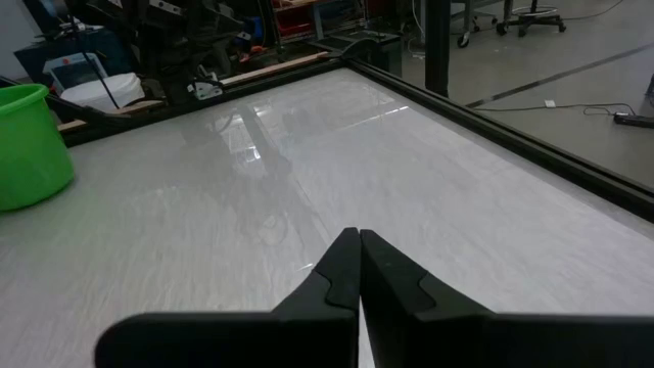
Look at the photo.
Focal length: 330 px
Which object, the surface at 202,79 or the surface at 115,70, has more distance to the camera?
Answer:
The surface at 115,70 sits farther back.
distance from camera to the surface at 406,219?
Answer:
I'd say 326 mm.
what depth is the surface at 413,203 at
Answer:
That's 342 mm.
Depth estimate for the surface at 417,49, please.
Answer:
About 3357 mm from the camera.
